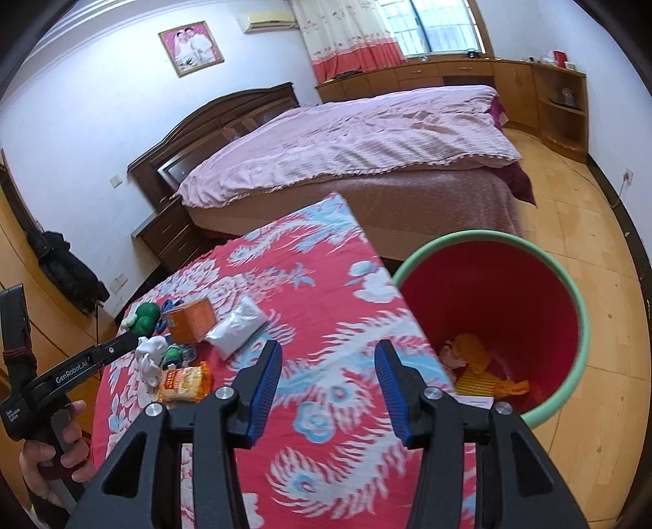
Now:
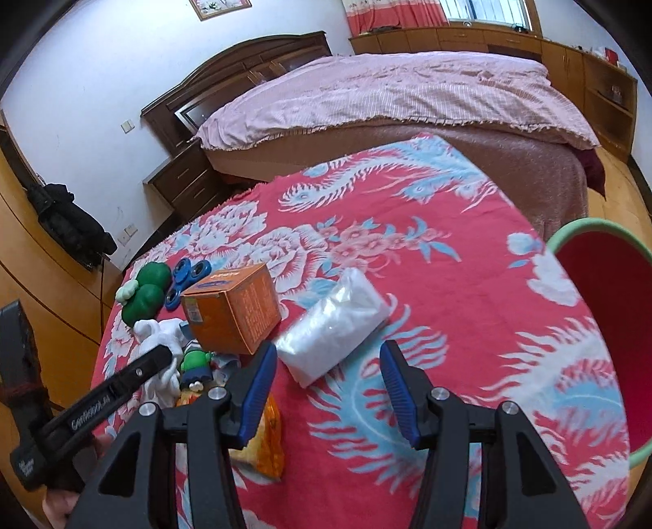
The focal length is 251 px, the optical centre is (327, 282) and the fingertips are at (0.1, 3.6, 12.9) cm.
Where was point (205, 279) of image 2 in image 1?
[177, 306]
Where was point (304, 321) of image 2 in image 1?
[221, 323]
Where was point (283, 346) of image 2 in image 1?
[210, 335]
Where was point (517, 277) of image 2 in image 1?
[348, 290]
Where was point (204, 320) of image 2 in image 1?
[175, 325]
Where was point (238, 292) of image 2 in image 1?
[191, 309]
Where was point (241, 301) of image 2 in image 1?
[192, 314]
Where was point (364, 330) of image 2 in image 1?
[251, 327]
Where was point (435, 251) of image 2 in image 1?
[302, 282]
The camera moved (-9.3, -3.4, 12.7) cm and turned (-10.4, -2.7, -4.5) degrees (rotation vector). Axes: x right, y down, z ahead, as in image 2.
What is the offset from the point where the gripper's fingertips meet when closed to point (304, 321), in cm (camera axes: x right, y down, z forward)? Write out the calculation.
Match in image 1: (221, 323)
Lens distortion: too large to triangulate
Estimated depth ≈ 13.5 cm
Right of the camera = (x − centre x) × depth ÷ focal length = (304 − 327) × 13.5 ÷ 251 = -1.2 cm
Down from the camera = (y − centre y) × depth ÷ focal length = (321 − 282) × 13.5 ÷ 251 = 2.1 cm
Offset = (right, down, depth) − fingertips = (-1.2, 2.1, 13.5) − (0.1, 3.6, 12.9) = (-1.3, -1.5, 0.6) cm
Between the fingers? maybe
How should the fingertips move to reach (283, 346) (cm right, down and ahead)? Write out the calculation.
Match in image 1: (210, 335)
Lens distortion: small
Without the rotation = (210, 335) rotated by (10.4, 2.7, 4.5) degrees = (224, 280)
Disparity in y = 280 − 346 = -66 px
Pixels from centre = 280 − 282 = -2 px
Depth = (focal length × move down − pixels from centre × move ahead) ÷ disparity = (251 × (-3.4) − (-2) × 12.7) ÷ (-66) = (-853.4 − (-25.4)) ÷ (-66) = -828 ÷ (-66) = 12.5 cm
Right of the camera = (x − centre x) × depth ÷ focal length = (283 − 327) × 12.5 ÷ 251 = -2.2 cm
Down from the camera = (y − centre y) × depth ÷ focal length = (346 − 282) × 12.5 ÷ 251 = 3.2 cm
Offset = (right, down, depth) − fingertips = (-2.2, 3.2, 12.5) − (0.1, 3.6, 12.9) = (-2.3, -0.4, -0.4) cm
Between the fingers? maybe
